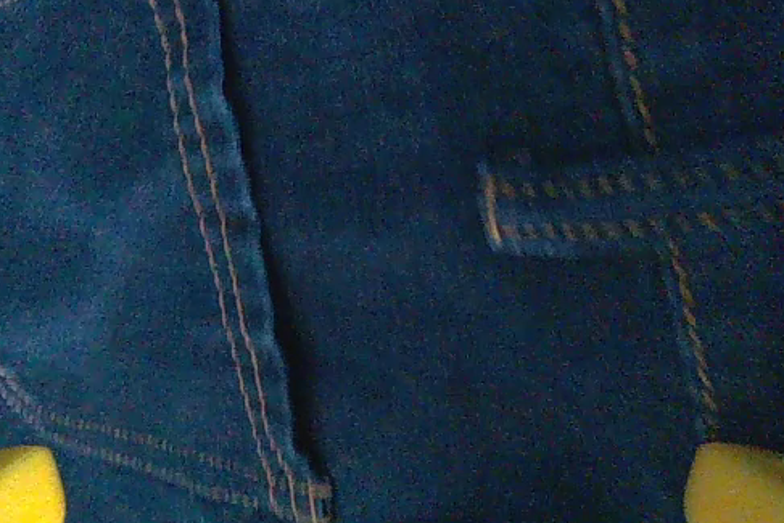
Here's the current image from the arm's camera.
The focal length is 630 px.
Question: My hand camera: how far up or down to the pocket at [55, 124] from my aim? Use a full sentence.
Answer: In the gripper frame, the pocket at [55, 124]'s up/down displacement from the approach line is 0.035 meters up.

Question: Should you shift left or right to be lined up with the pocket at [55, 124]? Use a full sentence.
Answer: With respect to the fingers, the pocket at [55, 124] is located on the left.

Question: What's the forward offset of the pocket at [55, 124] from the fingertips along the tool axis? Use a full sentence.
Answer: For the fingertips to be even with the pocket at [55, 124], the arm must advance 0.066 meters.

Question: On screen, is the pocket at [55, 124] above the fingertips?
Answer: Yes.

